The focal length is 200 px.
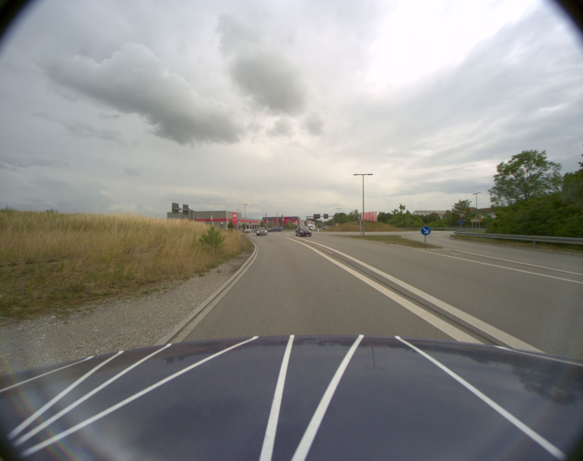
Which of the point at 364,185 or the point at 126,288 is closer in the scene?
the point at 126,288

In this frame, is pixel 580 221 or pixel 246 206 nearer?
pixel 580 221

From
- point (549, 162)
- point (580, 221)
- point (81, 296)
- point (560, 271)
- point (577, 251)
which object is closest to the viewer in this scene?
point (81, 296)

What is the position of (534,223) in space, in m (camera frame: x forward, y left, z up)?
(14.06, -16.63, 0.63)

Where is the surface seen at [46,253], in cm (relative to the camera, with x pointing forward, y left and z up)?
(618, 742, -63)

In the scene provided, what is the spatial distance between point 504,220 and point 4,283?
2720cm

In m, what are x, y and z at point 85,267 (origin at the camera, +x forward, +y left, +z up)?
(5.76, 5.83, -0.98)

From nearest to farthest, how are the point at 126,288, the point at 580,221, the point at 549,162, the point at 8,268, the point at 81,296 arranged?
the point at 81,296, the point at 126,288, the point at 8,268, the point at 580,221, the point at 549,162

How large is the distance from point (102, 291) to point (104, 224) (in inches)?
518

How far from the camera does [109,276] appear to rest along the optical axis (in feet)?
18.3

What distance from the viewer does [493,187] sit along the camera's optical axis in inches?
934

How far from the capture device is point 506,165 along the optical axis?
22333 millimetres

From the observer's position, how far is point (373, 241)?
1832 centimetres

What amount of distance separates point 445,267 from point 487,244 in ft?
42.3

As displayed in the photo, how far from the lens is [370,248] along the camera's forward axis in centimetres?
1397

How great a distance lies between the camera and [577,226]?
36.8ft

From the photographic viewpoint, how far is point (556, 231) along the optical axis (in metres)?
12.0

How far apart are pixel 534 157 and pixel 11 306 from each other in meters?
34.4

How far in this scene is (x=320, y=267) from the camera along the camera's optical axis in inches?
334

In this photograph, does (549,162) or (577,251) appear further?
(549,162)

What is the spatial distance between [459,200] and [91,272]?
264 feet

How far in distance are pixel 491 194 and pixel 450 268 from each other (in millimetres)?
24274

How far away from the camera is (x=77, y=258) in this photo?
563 cm
